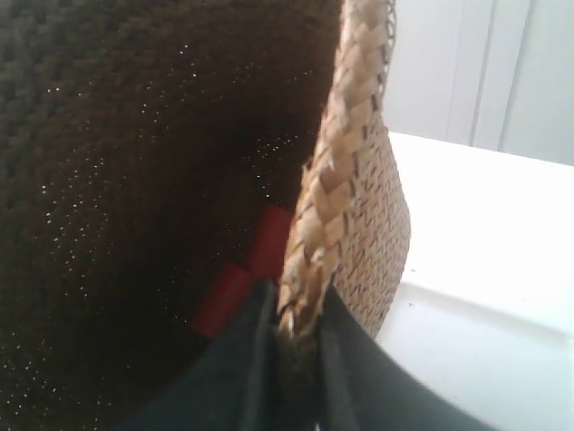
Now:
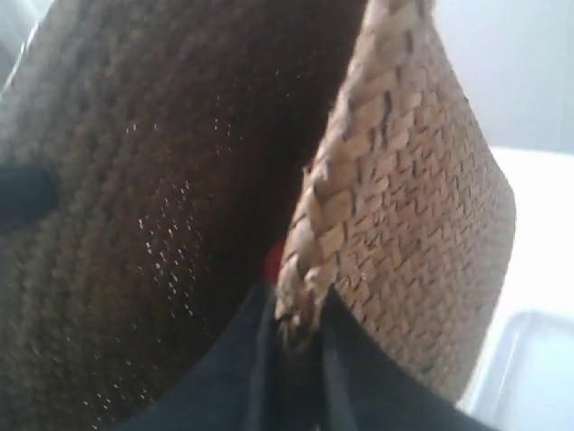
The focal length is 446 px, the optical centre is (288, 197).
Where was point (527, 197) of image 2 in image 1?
[408, 180]
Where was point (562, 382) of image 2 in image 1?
[419, 360]
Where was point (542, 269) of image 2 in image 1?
[413, 249]
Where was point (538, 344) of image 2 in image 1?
[401, 322]
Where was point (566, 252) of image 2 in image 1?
[436, 234]
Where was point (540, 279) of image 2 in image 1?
[410, 260]
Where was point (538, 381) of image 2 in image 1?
[397, 359]
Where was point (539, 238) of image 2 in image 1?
[413, 219]
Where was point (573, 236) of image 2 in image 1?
[444, 219]
